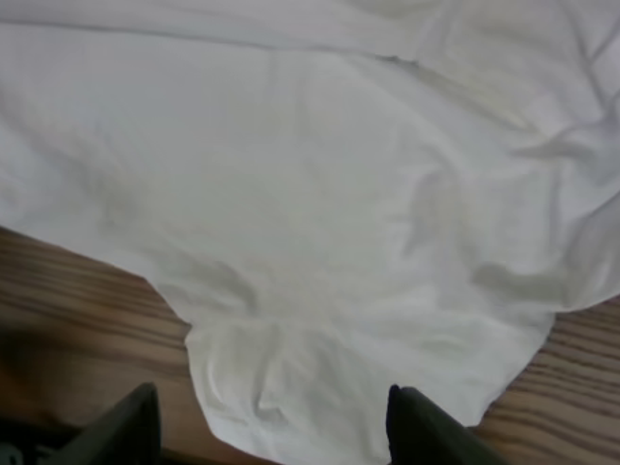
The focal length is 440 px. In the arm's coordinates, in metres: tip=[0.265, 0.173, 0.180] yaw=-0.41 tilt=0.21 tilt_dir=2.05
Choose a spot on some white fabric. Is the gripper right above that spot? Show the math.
White fabric: pixel (365, 208)
Spot straight below the gripper: (337, 211)
Gap right in the picture ≈ 0.017 m
Gap up in the picture ≈ 0.003 m
Picture right, in the arm's axes = (cos(yaw), sin(yaw)) = (cos(-0.41), sin(-0.41)) = (0.917, -0.399)
Picture up, in the arm's axes = (-sin(yaw), cos(yaw)) = (0.399, 0.917)
Move = gap right × picture right + gap up × picture up = 0.017 × (0.917, -0.399) + 0.003 × (0.399, 0.917) = (0.017, -0.004) m
New position = tip + move = (0.265, 0.173) + (0.017, -0.004) = (0.282, 0.169) m
Length of the move = √(0.017² + (-0.004)²) = 0.017 m
Lined up (within 0.02 m)? 0.017 < 0.02, so yes
